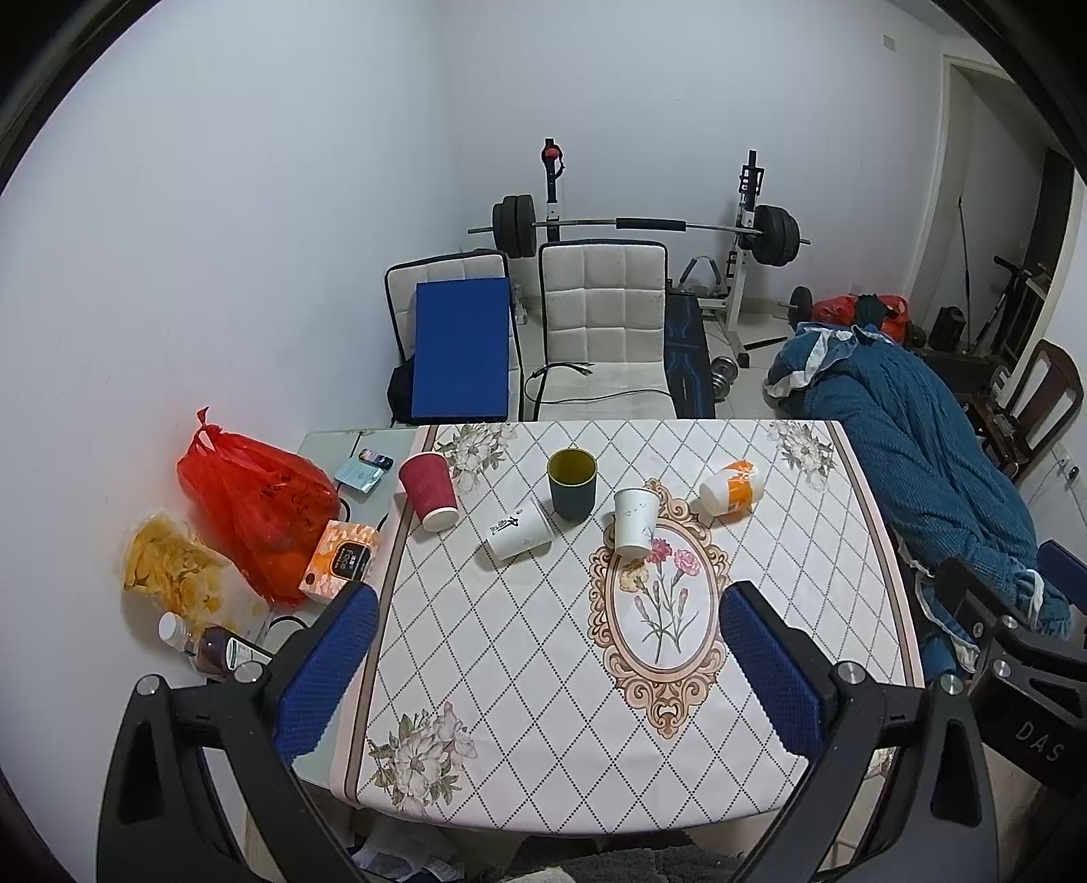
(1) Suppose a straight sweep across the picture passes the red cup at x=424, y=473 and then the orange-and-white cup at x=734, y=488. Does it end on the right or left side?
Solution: Right.
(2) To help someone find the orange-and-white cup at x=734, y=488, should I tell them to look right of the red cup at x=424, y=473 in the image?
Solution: Yes.
